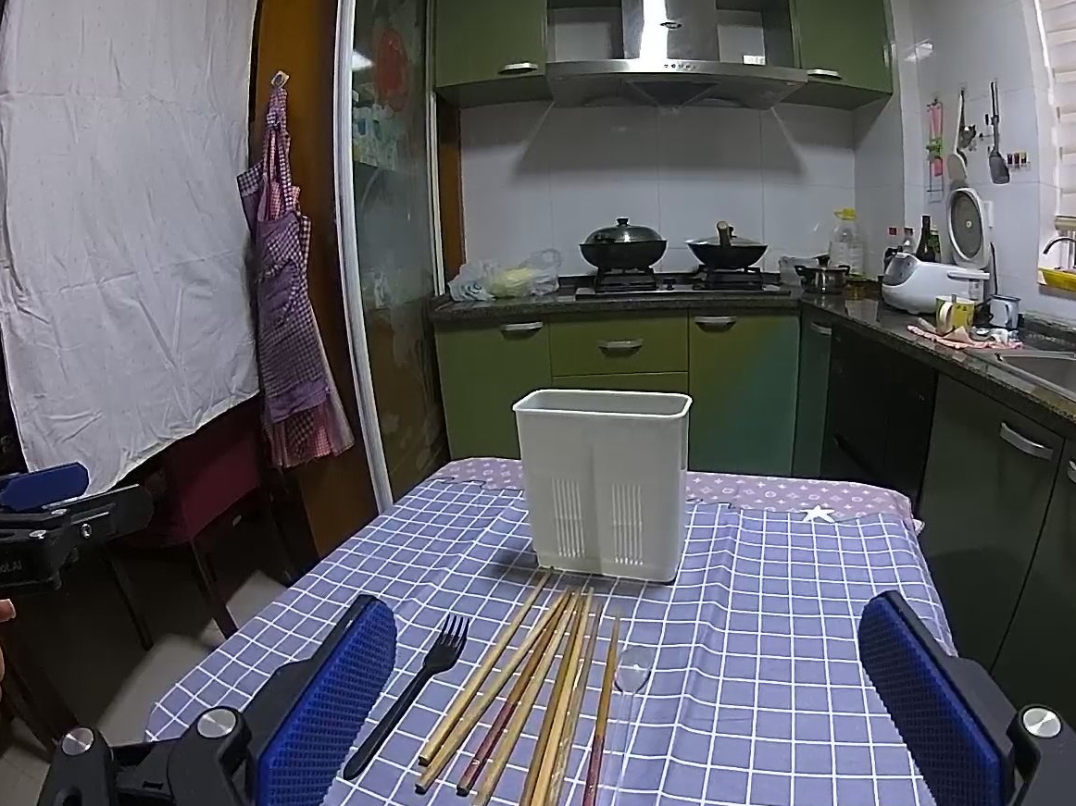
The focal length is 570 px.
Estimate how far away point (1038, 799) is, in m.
0.046
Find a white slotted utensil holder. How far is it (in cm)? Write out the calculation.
Position in the image: (603, 483)
Edge pixels: (594, 574), (603, 391)
Size in pixels = sqrt((603 - 594)**2 + (574 - 391)**2) = 183 px
Real size ~ 16.5 cm
Distance = focal length * real size / size in pixels = 570 * 16.5 / 183 = 51.4 cm
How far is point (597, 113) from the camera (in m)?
2.093
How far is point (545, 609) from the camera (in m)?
0.468
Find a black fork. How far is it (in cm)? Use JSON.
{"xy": [413, 691], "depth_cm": 36.8}
